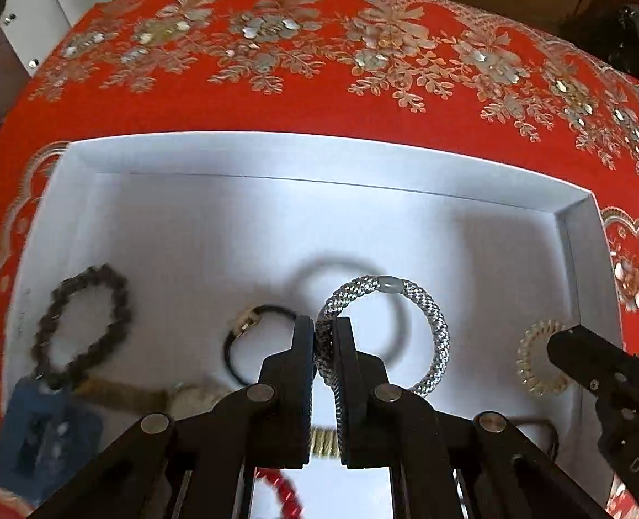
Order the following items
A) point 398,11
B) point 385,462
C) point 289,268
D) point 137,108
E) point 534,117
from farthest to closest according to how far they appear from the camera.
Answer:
point 398,11 > point 534,117 > point 137,108 > point 289,268 > point 385,462

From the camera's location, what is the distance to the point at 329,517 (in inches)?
5.19

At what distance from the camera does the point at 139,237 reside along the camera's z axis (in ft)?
0.565

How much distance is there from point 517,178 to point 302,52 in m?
0.184

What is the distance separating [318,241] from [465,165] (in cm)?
9.1

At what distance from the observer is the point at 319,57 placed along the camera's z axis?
0.231 meters

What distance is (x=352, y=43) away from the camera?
23.9cm

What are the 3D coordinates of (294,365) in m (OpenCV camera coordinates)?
(-0.007, 0.029, 0.090)

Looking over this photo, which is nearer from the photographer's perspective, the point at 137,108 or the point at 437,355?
the point at 437,355

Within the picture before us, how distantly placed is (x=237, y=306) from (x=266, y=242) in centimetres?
3.7

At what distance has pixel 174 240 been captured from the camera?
0.173 meters

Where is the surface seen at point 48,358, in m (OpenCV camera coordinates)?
(-0.153, 0.058, 0.142)

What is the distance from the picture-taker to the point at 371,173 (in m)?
0.181

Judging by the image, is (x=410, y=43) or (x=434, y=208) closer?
(x=434, y=208)

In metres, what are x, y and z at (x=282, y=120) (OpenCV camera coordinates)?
(-0.024, -0.090, 0.207)

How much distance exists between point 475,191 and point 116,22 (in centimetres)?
38.3

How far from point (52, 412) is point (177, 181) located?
14.8 centimetres

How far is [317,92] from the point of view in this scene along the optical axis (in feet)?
0.712

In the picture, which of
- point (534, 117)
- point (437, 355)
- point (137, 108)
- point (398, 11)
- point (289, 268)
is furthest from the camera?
point (398, 11)

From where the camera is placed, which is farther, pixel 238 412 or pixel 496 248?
pixel 496 248

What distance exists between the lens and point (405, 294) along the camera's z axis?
0.140 meters

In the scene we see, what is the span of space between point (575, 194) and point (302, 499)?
238 millimetres

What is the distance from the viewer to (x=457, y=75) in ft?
0.775
